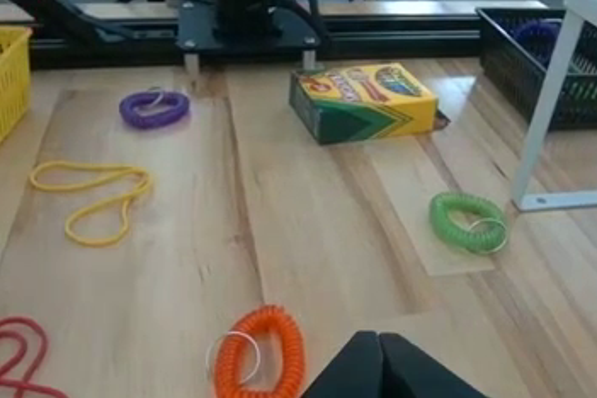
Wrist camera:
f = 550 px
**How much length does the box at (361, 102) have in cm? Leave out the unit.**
10.7

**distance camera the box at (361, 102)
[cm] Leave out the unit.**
40.7

